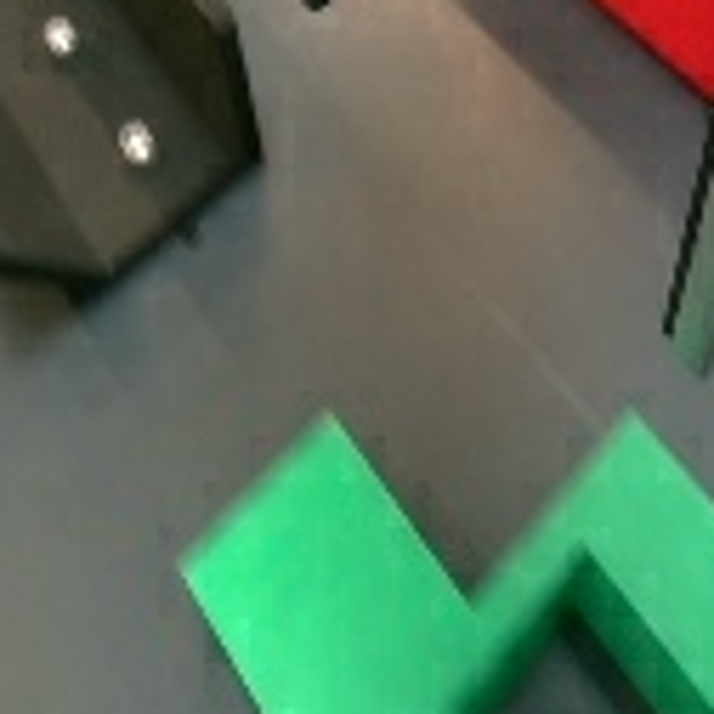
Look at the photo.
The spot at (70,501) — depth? ~25.5 centimeters
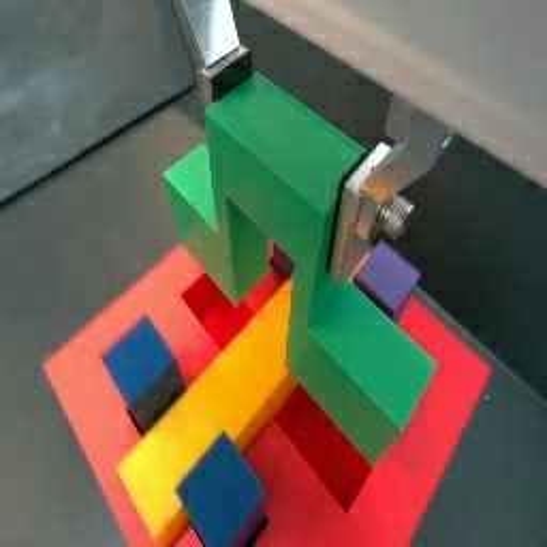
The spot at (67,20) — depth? ~40.8 centimeters
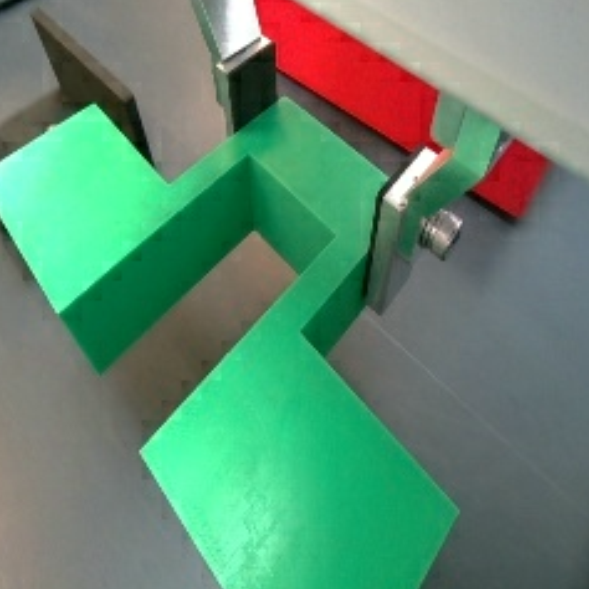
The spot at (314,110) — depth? ~28.6 centimeters
